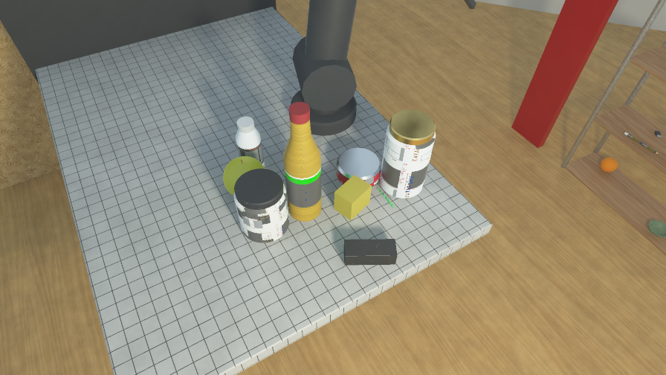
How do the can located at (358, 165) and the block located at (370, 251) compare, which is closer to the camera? the block
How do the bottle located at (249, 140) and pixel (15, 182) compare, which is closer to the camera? the bottle located at (249, 140)
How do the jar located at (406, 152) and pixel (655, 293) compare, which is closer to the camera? the jar located at (406, 152)
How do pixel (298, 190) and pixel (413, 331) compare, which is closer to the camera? pixel (298, 190)
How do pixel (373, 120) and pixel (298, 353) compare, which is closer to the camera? pixel (373, 120)
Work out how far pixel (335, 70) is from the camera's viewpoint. 81.8 centimetres
